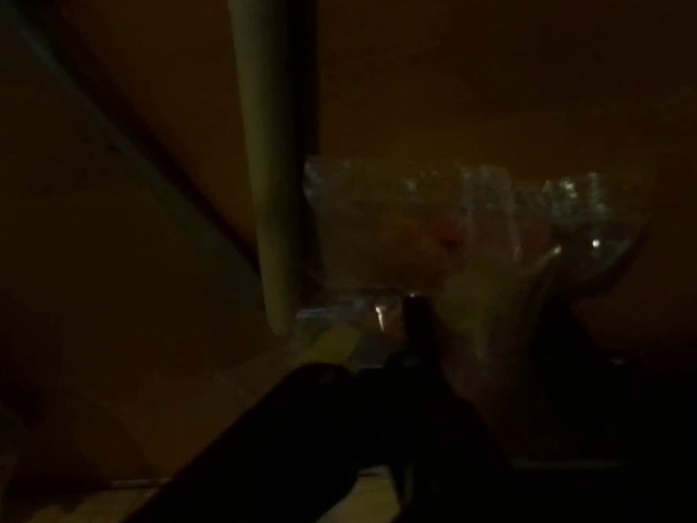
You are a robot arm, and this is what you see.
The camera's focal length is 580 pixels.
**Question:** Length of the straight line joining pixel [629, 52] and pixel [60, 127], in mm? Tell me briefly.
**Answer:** The estimated distance from pixel [60, 127] to pixel [629, 52] is 142 millimetres.

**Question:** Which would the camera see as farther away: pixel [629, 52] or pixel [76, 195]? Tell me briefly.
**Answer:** Of pixel [629, 52] and pixel [76, 195], the more distant from the viewpoint is pixel [76, 195].

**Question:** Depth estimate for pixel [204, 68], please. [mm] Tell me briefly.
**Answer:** Pixel [204, 68] lies at roughly 141 millimetres from the camera.

